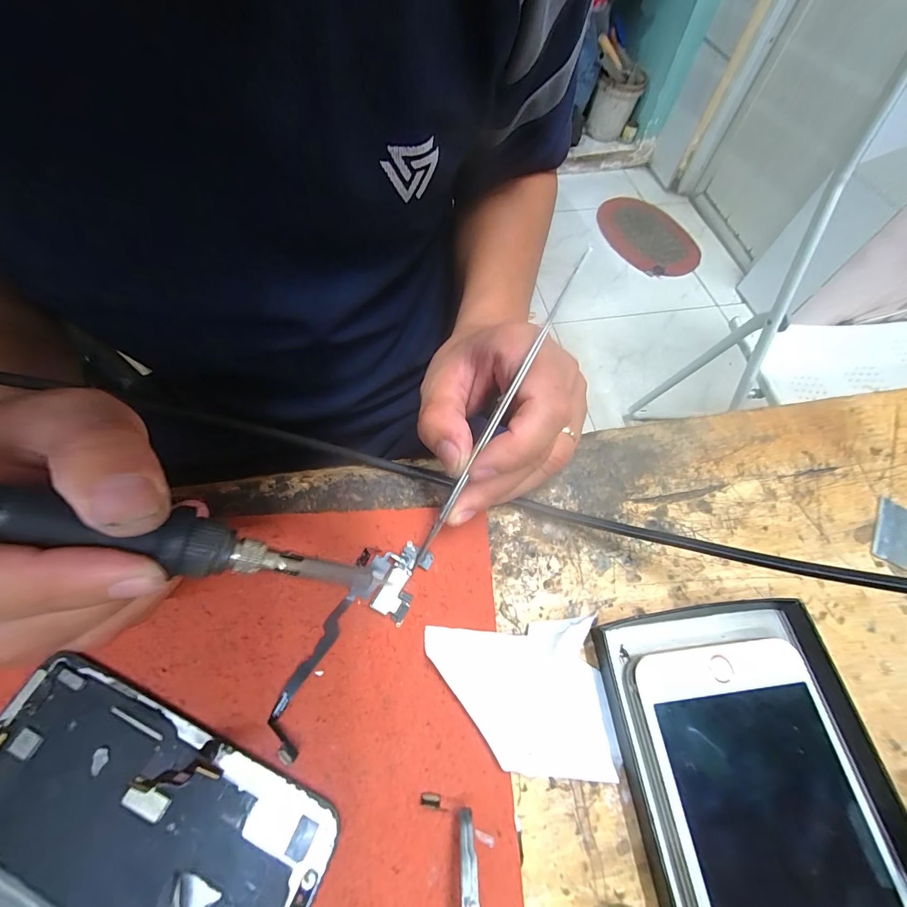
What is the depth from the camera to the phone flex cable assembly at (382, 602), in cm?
16.9
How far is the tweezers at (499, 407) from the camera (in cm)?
16.7
